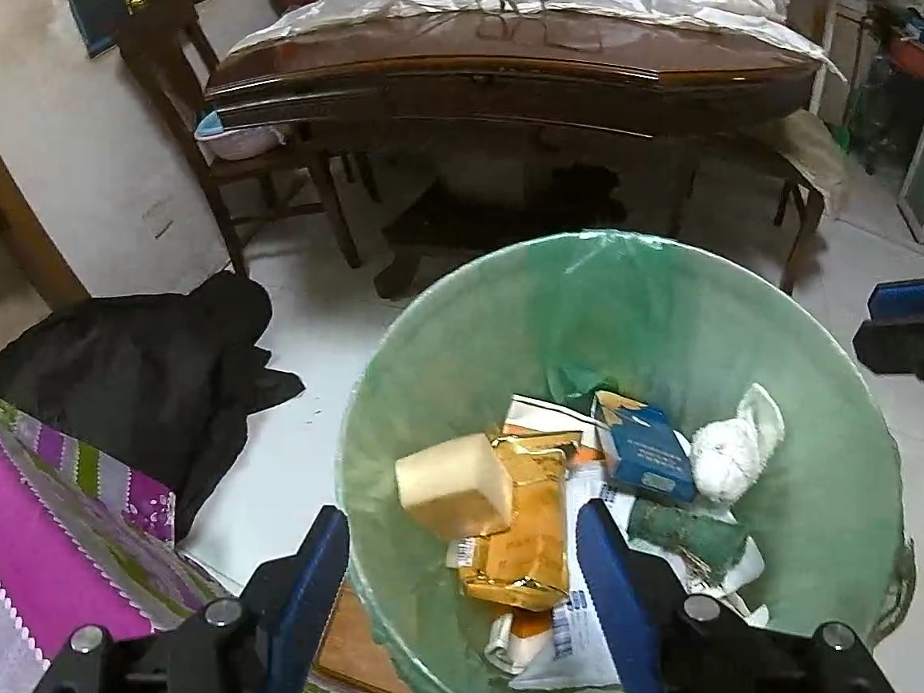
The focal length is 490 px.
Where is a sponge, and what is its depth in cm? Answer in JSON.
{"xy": [456, 485], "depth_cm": 21.9}
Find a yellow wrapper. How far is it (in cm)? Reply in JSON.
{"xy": [532, 533], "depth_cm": 23.1}
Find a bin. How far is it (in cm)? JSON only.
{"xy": [853, 421], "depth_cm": 18.1}
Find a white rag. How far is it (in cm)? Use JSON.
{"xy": [733, 449], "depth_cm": 24.0}
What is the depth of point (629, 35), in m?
0.457
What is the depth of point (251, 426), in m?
1.143
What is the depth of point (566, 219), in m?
1.130
